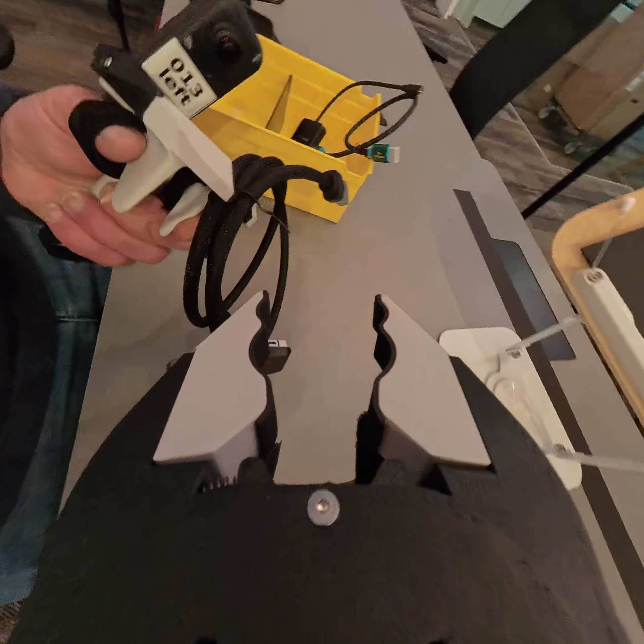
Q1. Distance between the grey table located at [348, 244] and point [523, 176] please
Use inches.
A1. 106.7 inches

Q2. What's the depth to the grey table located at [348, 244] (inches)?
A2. 16.5 inches

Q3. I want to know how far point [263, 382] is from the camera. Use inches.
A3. 3.2 inches

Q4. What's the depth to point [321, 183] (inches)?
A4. 7.0 inches

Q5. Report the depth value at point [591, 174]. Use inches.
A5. 108.8 inches

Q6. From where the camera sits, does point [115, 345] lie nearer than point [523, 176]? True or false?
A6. true

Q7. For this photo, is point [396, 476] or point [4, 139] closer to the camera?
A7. point [396, 476]

